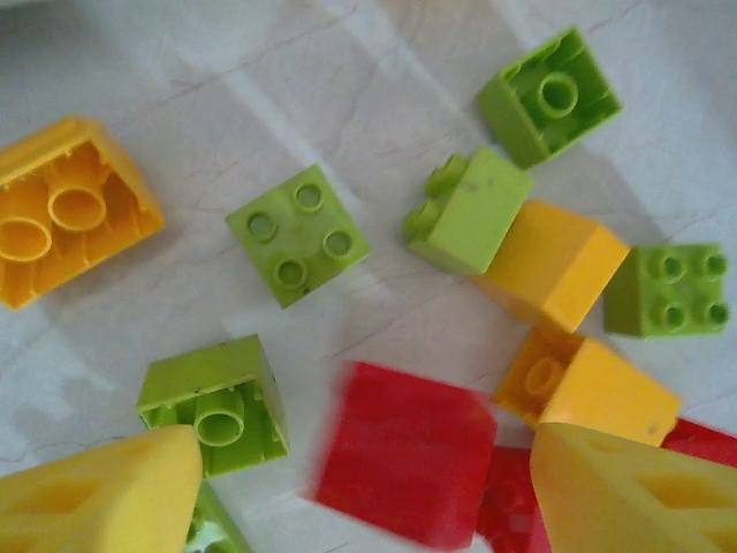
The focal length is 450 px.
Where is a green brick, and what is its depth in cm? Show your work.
Position in the image: (551, 97)
Endpoints: (521, 59), (573, 143)
Span in pixels = sqrt((573 - 521)^2 + (143 - 59)^2) = 99 px
True span: about 3.1 cm
Depth = focal length * true span / span in pixels = 450 * 3.1 / 99 = 14.1 cm
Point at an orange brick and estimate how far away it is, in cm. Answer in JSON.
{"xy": [556, 259], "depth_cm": 13.3}
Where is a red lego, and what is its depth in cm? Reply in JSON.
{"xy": [697, 440], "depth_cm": 13.9}
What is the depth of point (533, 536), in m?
0.128
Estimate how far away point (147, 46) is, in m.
0.144
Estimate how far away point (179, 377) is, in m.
0.125
